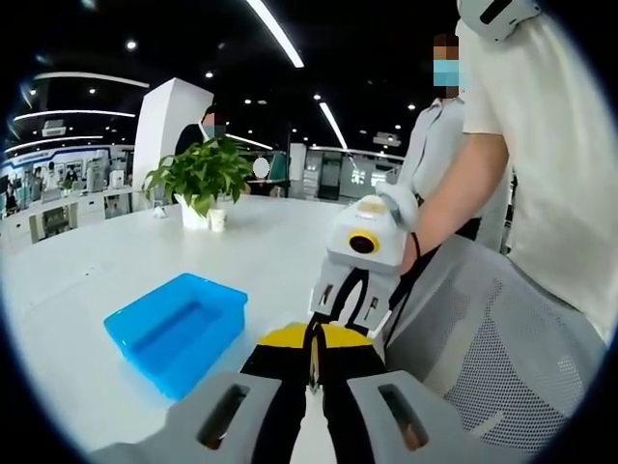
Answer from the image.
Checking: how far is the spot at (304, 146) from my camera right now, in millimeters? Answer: 4715 millimeters
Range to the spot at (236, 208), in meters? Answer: 1.119 meters
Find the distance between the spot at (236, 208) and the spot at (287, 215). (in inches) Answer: 12.9 inches
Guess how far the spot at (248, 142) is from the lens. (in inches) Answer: 180.2 inches
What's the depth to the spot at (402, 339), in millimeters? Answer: 309 millimeters
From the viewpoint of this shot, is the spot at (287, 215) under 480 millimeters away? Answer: nope
